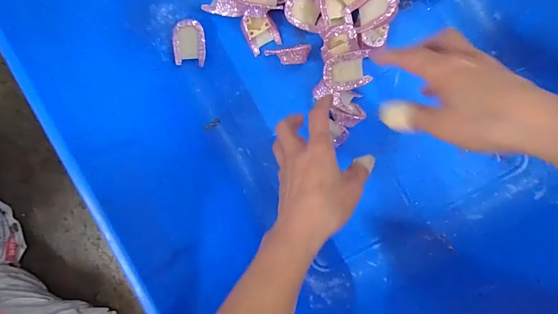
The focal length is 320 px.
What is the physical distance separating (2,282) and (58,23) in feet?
2.902

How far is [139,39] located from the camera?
1.305 feet

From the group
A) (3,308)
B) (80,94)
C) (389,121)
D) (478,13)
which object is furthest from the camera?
(3,308)

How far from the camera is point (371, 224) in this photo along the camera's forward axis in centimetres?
41.5

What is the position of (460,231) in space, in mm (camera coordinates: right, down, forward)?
(220, 91, 388)

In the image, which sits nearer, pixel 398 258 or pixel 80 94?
pixel 80 94

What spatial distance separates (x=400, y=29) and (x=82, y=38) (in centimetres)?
37.0

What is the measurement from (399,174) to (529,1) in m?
0.226

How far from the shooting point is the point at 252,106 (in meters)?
0.418

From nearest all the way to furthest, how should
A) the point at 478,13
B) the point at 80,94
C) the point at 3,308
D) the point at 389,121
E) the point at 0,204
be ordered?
the point at 389,121, the point at 80,94, the point at 478,13, the point at 3,308, the point at 0,204

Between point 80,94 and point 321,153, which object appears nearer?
point 321,153

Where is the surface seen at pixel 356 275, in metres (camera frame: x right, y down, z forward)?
(0.099, 0.151, 0.410)

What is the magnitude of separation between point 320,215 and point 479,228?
251mm

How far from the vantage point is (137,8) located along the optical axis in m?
0.401

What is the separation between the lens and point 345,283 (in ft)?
1.344

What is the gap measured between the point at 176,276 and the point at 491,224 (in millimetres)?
354

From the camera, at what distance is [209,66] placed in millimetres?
414

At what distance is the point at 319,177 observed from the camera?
10.16 inches

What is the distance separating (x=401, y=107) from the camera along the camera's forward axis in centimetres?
25.7

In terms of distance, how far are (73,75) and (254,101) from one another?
199 mm

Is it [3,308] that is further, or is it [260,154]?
[3,308]

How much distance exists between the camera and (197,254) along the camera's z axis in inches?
12.69

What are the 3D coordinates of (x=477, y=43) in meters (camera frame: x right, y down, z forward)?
(0.239, -0.136, 0.384)
